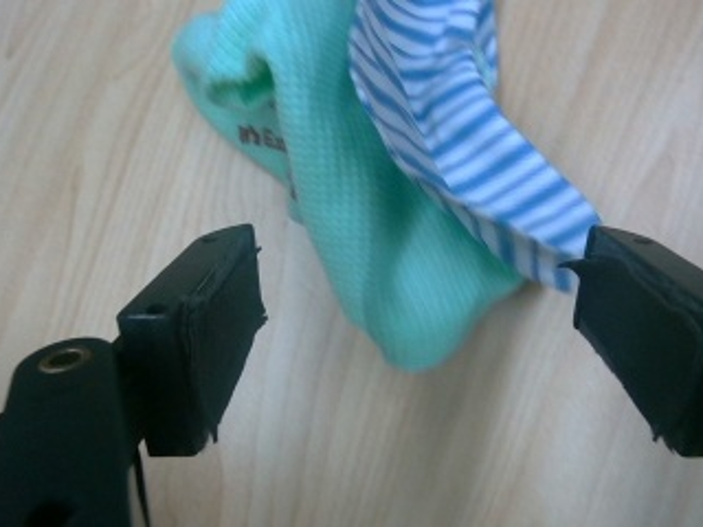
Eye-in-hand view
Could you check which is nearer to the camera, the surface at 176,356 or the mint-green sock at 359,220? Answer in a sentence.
That's the surface at 176,356.

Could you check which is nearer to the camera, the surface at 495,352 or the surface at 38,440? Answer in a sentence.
That's the surface at 38,440.

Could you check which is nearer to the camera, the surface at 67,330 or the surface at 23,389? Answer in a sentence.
That's the surface at 23,389.

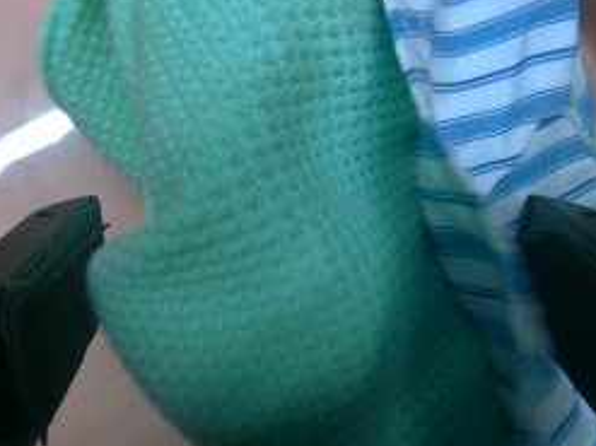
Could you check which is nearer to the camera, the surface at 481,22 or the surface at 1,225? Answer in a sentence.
That's the surface at 481,22.

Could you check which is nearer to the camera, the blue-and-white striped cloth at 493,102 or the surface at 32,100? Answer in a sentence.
That's the blue-and-white striped cloth at 493,102.

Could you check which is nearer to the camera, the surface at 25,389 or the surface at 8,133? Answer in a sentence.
That's the surface at 25,389.

